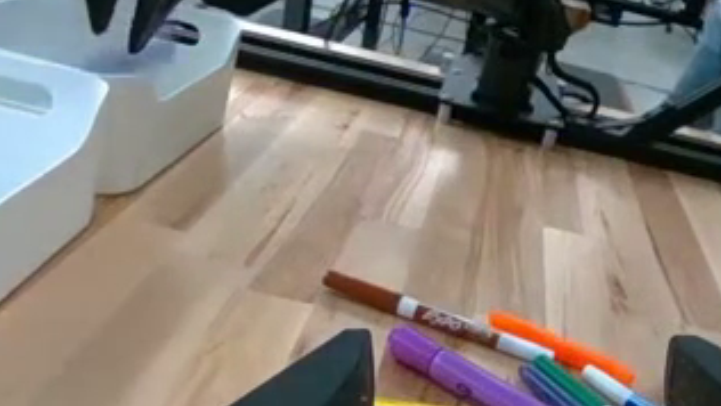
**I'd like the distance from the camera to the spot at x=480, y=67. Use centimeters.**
Close to 78.8 centimeters.

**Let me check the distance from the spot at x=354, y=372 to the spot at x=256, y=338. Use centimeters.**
About 30.0 centimeters.

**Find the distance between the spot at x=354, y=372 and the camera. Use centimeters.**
That's 8.9 centimeters.

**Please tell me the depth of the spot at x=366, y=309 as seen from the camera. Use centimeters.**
The camera is 41.8 centimeters from the spot at x=366, y=309.

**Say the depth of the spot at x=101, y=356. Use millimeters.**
It's roughly 353 millimeters from the lens.

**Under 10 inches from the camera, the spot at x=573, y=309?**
No

